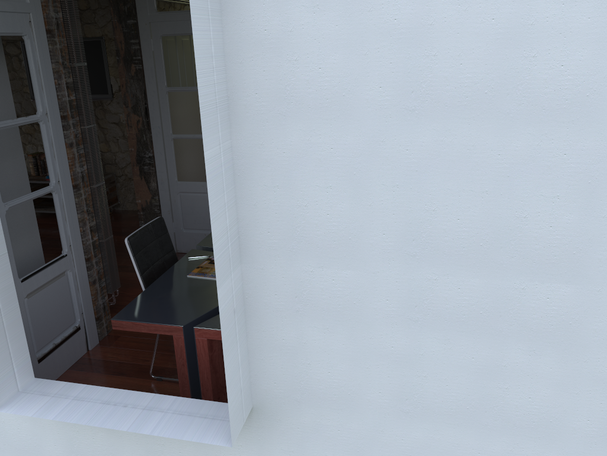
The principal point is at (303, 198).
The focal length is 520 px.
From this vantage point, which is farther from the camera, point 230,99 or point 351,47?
point 230,99

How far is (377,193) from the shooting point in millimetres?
1588

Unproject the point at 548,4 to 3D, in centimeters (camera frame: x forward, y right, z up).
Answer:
(134, 62, 49)

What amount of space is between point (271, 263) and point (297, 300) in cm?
15

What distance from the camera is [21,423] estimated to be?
2257mm

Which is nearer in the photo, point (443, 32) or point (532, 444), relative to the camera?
point (443, 32)

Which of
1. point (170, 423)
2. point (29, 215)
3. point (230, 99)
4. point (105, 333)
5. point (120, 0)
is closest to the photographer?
point (230, 99)

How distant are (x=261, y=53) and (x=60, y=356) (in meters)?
2.67

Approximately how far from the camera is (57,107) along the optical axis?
3.20 metres

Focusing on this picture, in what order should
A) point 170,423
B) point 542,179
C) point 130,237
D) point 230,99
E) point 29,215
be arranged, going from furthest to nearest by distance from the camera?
point 29,215 → point 130,237 → point 170,423 → point 230,99 → point 542,179

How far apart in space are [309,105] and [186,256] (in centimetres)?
210

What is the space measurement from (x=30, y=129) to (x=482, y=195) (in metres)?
6.60

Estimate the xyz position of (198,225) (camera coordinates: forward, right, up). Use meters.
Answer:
(5.10, -1.02, -0.27)

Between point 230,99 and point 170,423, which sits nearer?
point 230,99

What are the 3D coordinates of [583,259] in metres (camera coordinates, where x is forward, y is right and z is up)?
(1.50, 0.80, -0.17)

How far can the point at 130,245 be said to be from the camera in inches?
119

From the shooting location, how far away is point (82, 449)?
2214 mm

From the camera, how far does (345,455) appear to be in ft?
6.23

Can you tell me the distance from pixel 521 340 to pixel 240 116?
1107 mm

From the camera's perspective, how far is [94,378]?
3.28 meters

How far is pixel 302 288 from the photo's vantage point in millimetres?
1743

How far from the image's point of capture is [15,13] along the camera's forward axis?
288 centimetres

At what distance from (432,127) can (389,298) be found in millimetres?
560
